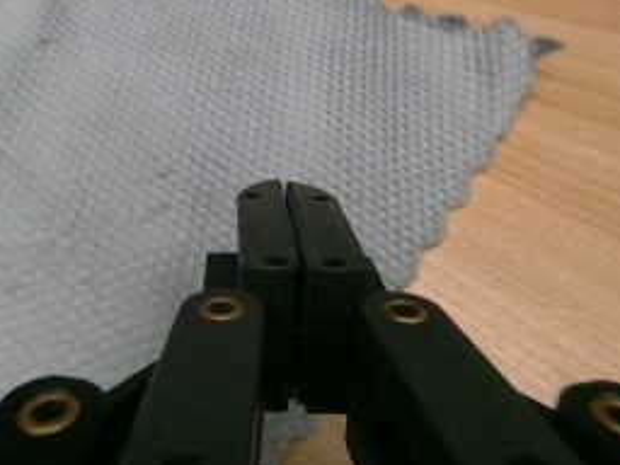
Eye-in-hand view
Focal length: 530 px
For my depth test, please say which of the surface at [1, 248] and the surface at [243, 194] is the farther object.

surface at [1, 248]

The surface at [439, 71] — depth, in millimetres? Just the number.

160

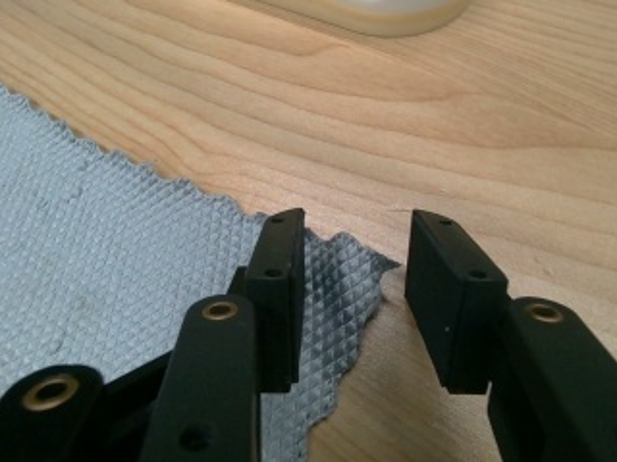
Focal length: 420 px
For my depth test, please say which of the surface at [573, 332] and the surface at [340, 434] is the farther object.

surface at [340, 434]

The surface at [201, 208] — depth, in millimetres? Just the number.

128

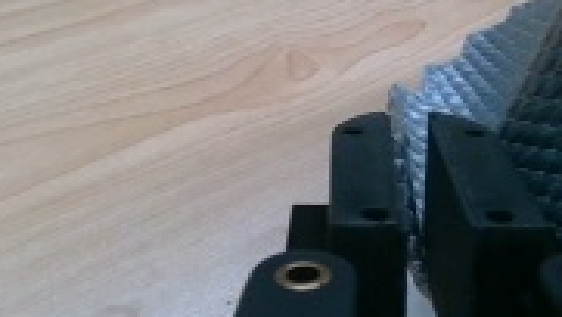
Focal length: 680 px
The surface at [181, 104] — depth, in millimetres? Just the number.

226

